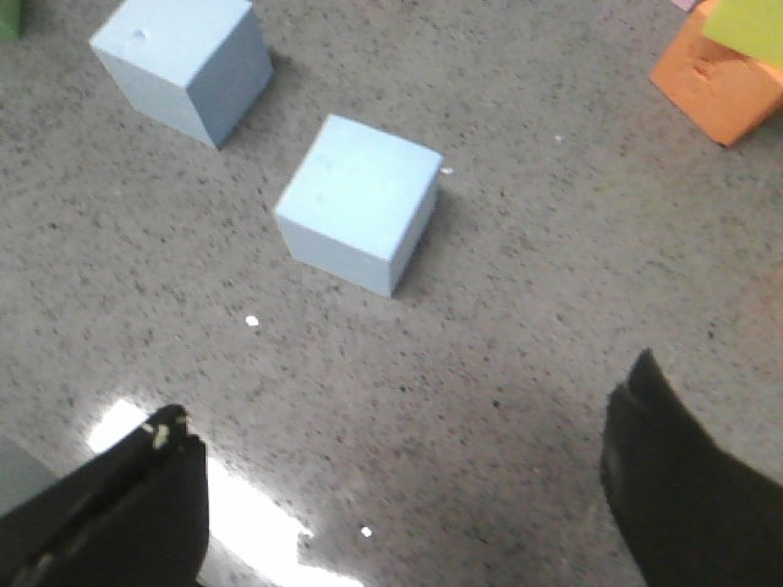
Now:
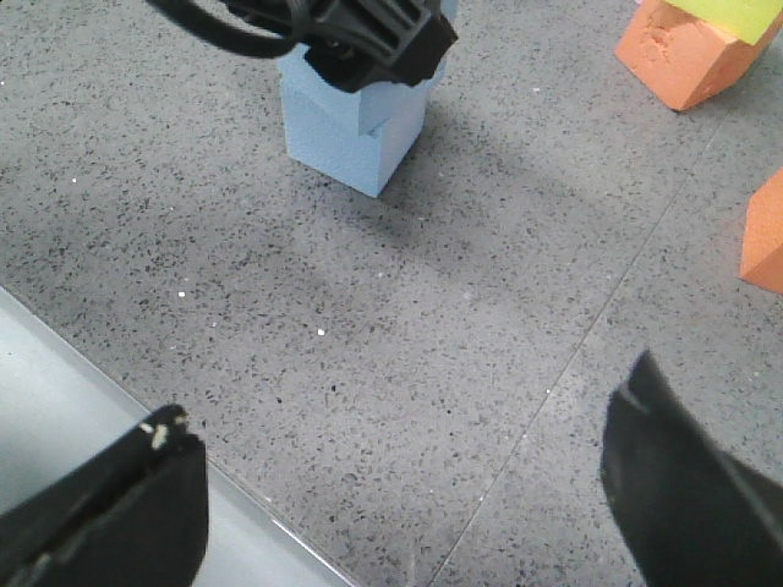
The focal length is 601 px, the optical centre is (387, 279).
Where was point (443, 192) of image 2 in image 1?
[463, 282]
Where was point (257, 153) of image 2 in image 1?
[259, 259]
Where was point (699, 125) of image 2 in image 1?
[749, 159]
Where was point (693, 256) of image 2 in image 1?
[746, 331]
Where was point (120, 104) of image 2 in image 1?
[113, 216]
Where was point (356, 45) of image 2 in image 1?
moved
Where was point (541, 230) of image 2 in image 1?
[574, 317]
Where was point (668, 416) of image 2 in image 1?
on the gripper
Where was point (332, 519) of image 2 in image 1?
out of view
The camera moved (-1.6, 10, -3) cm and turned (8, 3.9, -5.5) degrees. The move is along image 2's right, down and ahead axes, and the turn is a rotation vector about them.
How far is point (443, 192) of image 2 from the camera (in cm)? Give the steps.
In image 1: (463, 282)
Lens distortion: small
Without the rotation = (463, 282) rotated by (-8, -3.9, 5.5) degrees = (418, 372)
Shift in y = 372 − 192 = 180 px
Pixels from centre = 372 − 279 = 93 px
Depth = (focal length × move down − pixels from centre × move ahead) ÷ shift = (601 × 10 − 93 × (-3)) ÷ 180 = (6010 − (-279)) ÷ 180 = 6289 ÷ 180 = 34.9 cm
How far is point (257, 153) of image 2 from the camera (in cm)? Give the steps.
In image 1: (259, 259)
Lens distortion: small
Without the rotation = (259, 259) rotated by (-8, -3.9, 5.5) degrees = (213, 329)
Shift in y = 329 − 153 = 176 px
Pixels from centre = 329 − 279 = 50 px
Depth = (focal length × move down − pixels from centre × move ahead) ÷ shift = (601 × 10 − 50 × (-3)) ÷ 176 = (6010 − (-150)) ÷ 176 = 6160 ÷ 176 = 35.0 cm
